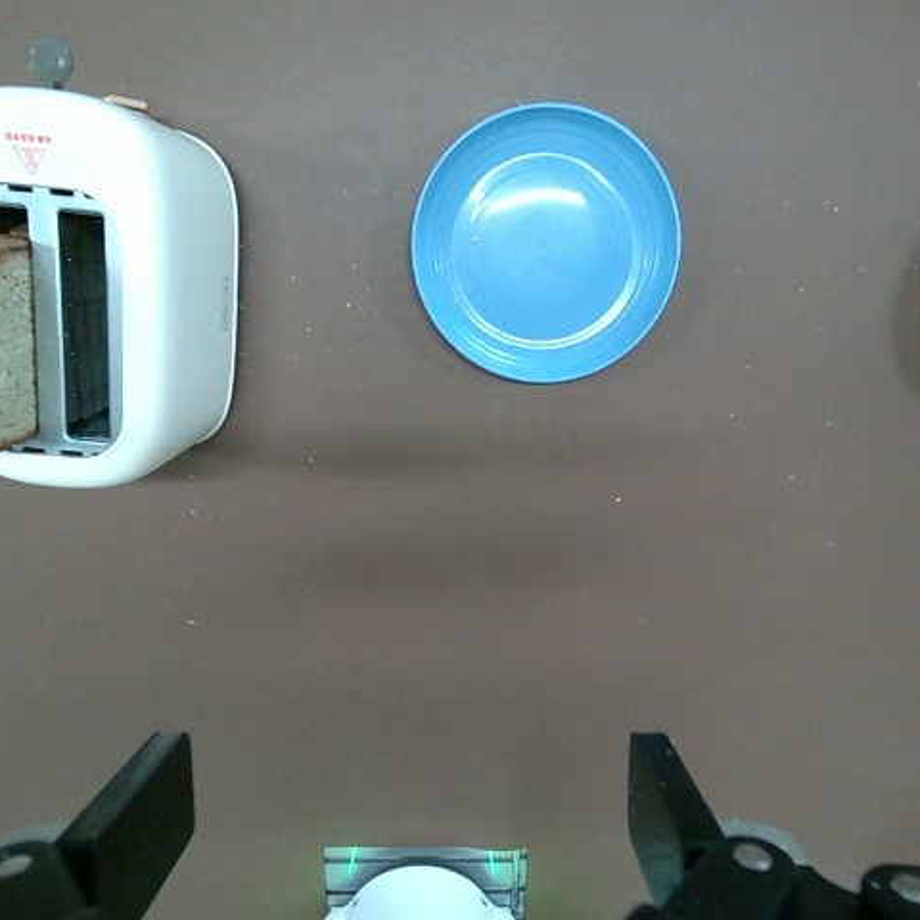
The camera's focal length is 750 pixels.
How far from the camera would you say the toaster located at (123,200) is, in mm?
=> 401
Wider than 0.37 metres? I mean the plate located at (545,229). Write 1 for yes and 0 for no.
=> 0
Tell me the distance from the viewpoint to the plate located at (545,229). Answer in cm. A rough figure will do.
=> 56
